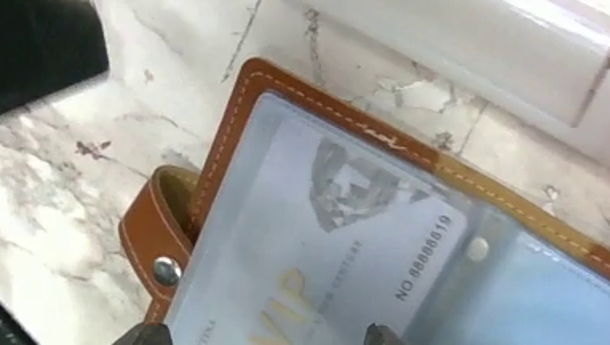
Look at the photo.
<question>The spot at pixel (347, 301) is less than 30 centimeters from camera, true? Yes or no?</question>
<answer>yes</answer>
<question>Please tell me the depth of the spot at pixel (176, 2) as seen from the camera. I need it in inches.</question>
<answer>About 8.3 inches from the camera.</answer>
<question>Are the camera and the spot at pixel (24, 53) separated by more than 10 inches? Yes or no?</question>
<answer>no</answer>
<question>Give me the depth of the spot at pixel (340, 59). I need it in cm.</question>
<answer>About 19.0 centimeters from the camera.</answer>
